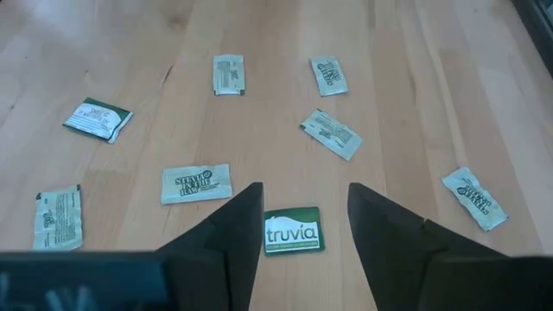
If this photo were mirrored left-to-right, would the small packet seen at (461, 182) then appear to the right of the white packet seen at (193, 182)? No
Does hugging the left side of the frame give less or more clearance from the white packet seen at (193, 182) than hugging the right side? Less
